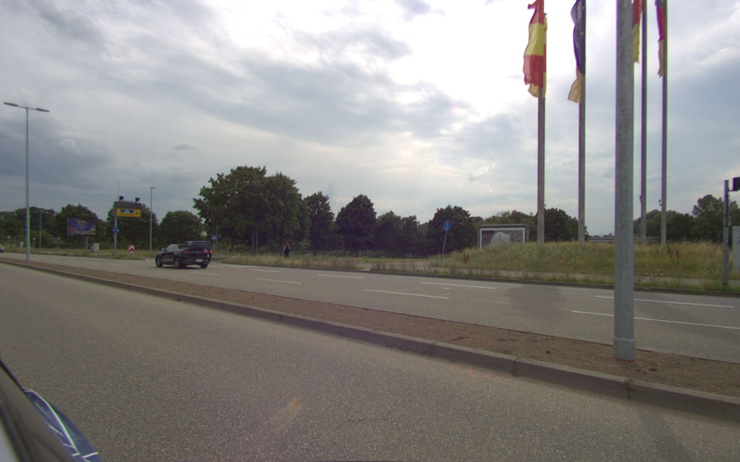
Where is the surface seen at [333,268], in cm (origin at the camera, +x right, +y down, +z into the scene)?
(-187, 229, 2348)

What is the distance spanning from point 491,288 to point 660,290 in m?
5.43

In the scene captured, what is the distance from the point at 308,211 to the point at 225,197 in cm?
1698

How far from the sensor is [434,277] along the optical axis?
60.8ft

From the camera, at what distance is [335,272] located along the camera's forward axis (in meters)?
23.0

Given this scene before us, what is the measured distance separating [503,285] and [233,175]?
45.5 m

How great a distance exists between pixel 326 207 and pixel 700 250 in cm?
5782

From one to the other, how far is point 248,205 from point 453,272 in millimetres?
37868

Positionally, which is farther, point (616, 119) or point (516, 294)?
point (516, 294)

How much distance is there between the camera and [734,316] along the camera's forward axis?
7779 millimetres

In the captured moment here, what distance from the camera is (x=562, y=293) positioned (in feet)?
41.0

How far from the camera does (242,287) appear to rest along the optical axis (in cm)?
1331

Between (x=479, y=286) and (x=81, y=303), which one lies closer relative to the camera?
(x=81, y=303)

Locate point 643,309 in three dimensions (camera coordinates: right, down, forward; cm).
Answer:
(647, 179, 892)

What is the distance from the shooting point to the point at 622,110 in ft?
13.2

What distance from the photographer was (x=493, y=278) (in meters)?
16.9

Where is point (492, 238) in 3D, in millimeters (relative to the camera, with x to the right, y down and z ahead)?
(19682, 1343, 59056)

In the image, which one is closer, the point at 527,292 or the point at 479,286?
the point at 527,292

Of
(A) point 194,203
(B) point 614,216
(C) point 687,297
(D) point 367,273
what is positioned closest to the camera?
(B) point 614,216

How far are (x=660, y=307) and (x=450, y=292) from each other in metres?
5.20

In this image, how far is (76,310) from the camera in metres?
8.60

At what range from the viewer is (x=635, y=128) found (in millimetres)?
4016

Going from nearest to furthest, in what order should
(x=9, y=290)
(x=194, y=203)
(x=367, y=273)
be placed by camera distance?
(x=9, y=290) < (x=367, y=273) < (x=194, y=203)
